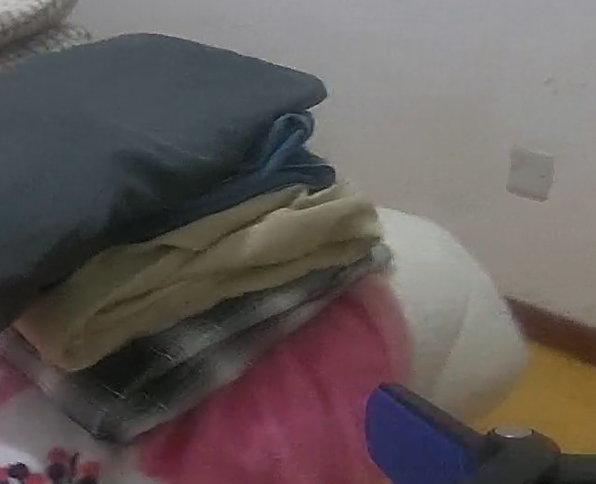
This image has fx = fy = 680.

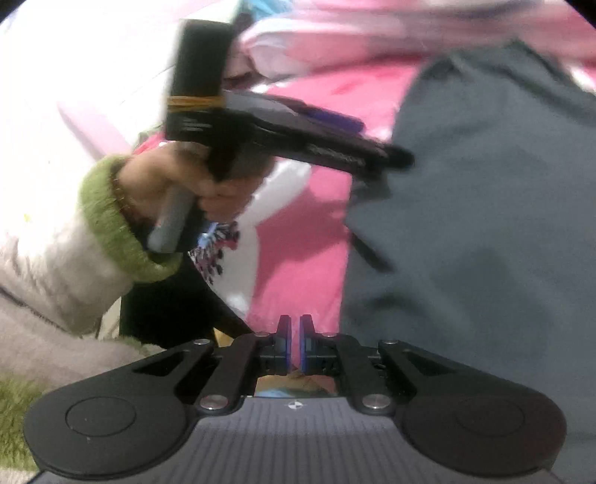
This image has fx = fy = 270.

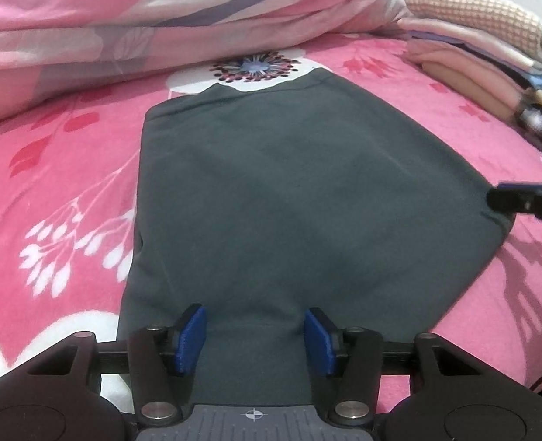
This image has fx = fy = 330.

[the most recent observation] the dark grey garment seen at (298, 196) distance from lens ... 0.184 meters
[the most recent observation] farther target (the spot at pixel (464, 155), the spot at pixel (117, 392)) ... the spot at pixel (464, 155)
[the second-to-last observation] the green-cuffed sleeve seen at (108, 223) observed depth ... 0.206 meters
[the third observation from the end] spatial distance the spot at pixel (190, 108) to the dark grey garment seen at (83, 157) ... 0.087 meters
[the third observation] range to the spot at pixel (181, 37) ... 0.375 meters
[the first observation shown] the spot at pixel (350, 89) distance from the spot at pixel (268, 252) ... 1.083 meters
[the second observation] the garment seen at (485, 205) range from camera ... 0.149 meters
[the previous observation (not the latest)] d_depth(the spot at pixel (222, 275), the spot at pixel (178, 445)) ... 0.230 meters
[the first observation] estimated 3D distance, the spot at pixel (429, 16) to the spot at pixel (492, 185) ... 0.335 meters
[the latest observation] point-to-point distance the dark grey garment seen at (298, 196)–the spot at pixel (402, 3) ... 0.808 meters
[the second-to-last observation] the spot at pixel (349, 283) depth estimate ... 0.176 meters
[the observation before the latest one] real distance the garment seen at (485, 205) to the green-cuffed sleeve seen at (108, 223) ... 0.296 meters
